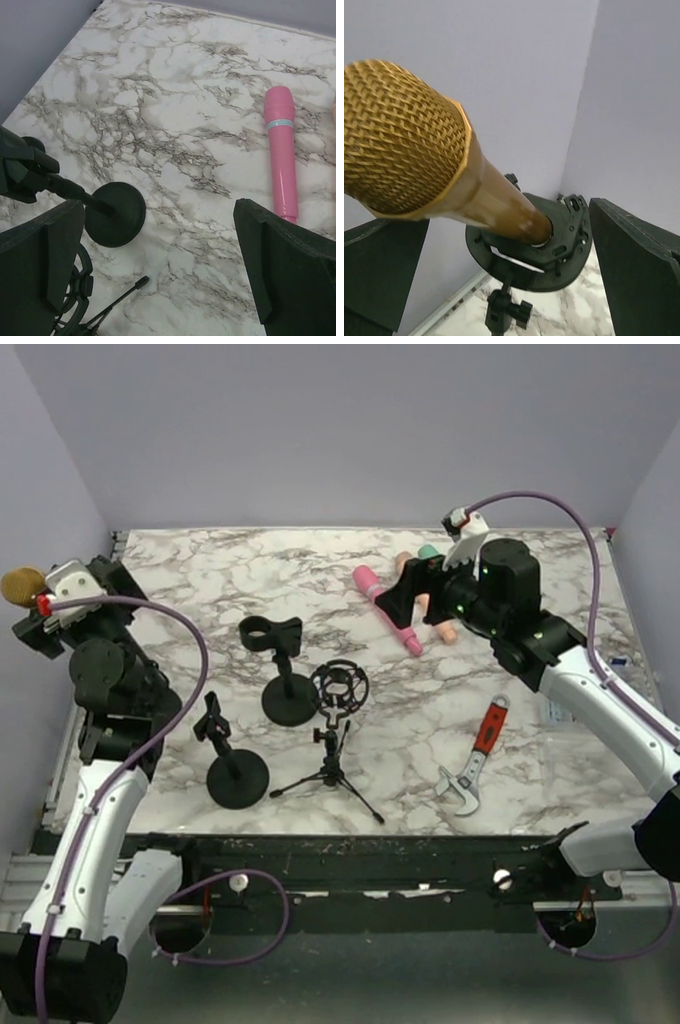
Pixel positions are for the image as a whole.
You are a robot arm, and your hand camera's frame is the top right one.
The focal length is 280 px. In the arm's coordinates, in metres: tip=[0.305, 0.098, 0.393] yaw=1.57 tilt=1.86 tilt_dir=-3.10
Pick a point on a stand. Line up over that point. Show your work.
Stand: pixel (503, 312)
Where the gripper would land: (510, 210)
Error right in the picture ≈ 0.004 m
Error up in the picture ≈ 0.000 m
Picture right, in the arm's axes = (cos(yaw), sin(yaw)) = (cos(1.57), sin(1.57)) = (0.001, 1.000)
Picture up, in the arm's axes = (-sin(yaw), cos(yaw)) = (-1.000, 0.001)
Move = error right × picture right + error up × picture up = 0.004 × (0.001, 1.000) + 0.000 × (-1.000, 0.001) = (0.000, 0.004) m
Goal = tip + move = (0.305, 0.098) + (0.000, 0.004) = (0.305, 0.102) m
Distance to move = √(0.000² + 0.004²) = 0.004 m
Lined up before the move (within 0.02 m)? 0.004 < 0.02, so yes
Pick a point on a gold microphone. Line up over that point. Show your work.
Gold microphone: pixel (402, 140)
Where the gripper would land: (510, 210)
Error right in the picture ≈ -0.033 m
Error up in the picture ≈ -0.049 m (measured parallel to the ground, though from here the point appears above the landing spot)
Picture right, in the arm's axes = (cos(yaw), sin(yaw)) = (cos(1.57), sin(1.57)) = (0.001, 1.000)
Picture up, in the arm's axes = (-sin(yaw), cos(yaw)) = (-1.000, 0.001)
Move = error right × picture right + error up × picture up = -0.033 × (0.001, 1.000) + (-0.049) × (-1.000, 0.001) = (0.049, -0.033) m
Goal = tip + move = (0.305, 0.098) + (0.049, -0.033) = (0.354, 0.065) m
Distance to move = √(0.049² + (-0.033)²) = 0.059 m
Lined up before the move (within 0.02 m)? 0.059 ≥ 0.02, so no
